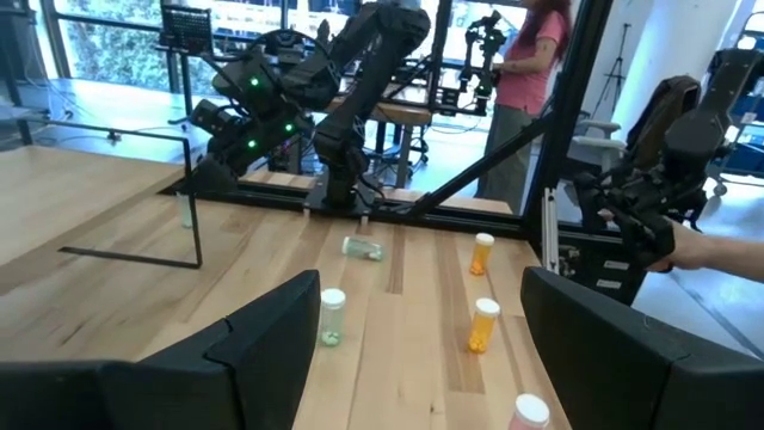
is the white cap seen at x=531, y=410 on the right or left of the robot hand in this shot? Right.
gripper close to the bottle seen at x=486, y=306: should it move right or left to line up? Right.
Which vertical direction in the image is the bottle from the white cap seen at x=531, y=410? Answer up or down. Up.
